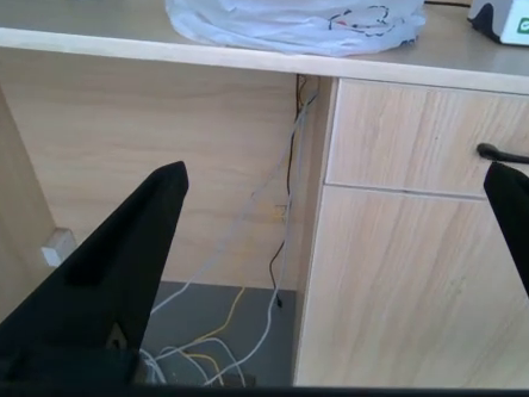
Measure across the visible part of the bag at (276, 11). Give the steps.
True size ≈ 25.0 cm
Endpoints: (167, 11), (421, 11)
Size in pixels = 421 − 167 = 254 px
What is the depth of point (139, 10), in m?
0.439
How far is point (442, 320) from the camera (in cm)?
56.4
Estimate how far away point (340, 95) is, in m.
0.379
